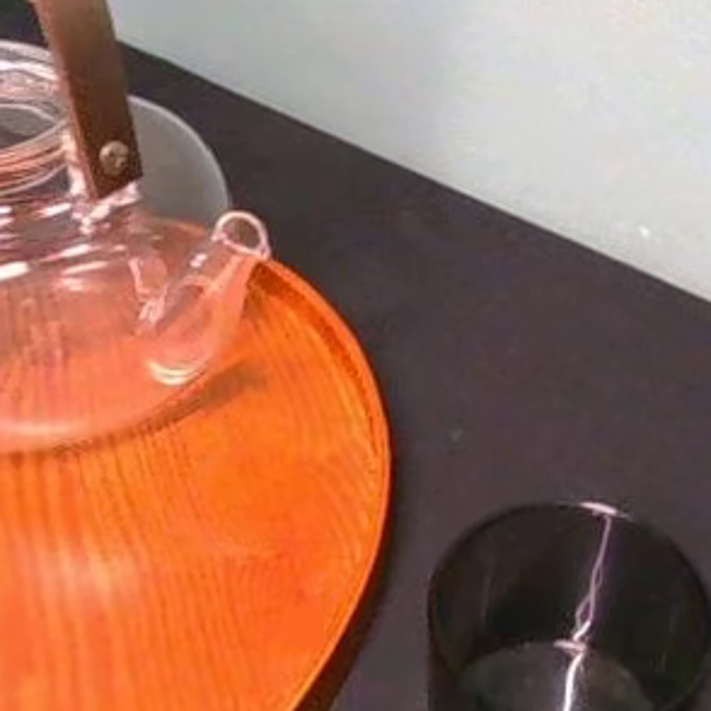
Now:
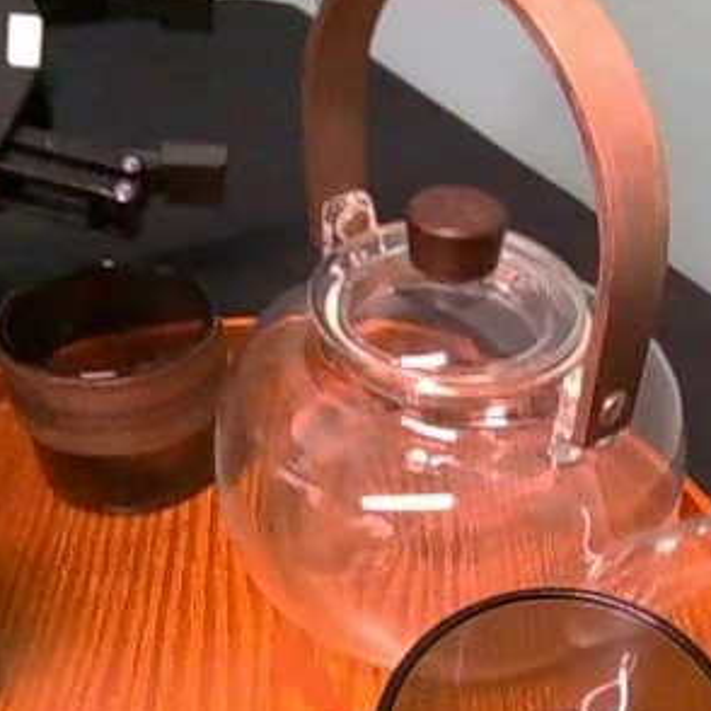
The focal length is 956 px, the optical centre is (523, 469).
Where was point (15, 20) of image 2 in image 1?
out of view
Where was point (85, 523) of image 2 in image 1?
out of view
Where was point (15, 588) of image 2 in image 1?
out of view
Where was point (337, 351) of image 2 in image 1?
out of view
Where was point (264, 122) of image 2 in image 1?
out of view
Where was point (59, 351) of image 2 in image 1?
out of view
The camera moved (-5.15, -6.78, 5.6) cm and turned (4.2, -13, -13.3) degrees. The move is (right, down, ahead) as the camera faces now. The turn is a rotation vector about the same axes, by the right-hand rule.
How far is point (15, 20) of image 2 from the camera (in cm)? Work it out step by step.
Same point in image 1: out of view, so can't triangulate
Depth by eye ~ 28.1 cm
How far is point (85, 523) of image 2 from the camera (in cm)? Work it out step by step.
Same point in image 1: out of view, so can't triangulate
Depth by eye ~ 31.5 cm
